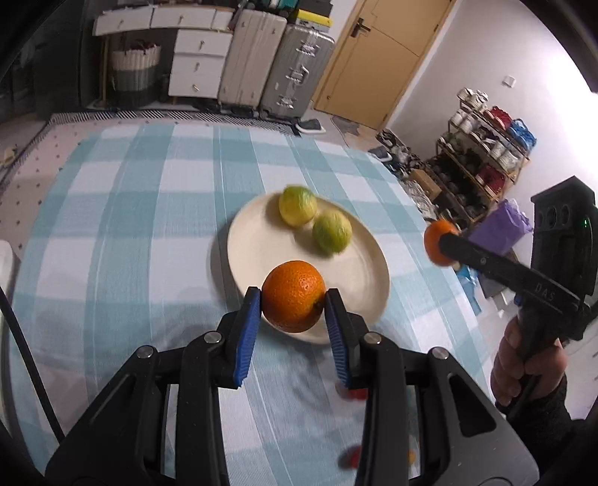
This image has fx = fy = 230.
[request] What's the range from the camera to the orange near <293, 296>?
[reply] About 12.0 centimetres.
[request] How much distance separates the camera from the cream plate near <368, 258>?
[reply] About 35.1 centimetres.
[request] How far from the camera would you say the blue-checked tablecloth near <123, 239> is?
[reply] About 23.9 centimetres.
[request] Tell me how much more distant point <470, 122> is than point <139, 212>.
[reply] About 106.1 centimetres.
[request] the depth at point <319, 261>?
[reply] About 32.2 centimetres.
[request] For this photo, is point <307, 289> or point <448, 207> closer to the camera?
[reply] Point <307, 289>.
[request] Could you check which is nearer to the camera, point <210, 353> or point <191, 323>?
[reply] Point <210, 353>.
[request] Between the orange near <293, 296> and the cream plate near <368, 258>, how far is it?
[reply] About 26.0 centimetres.
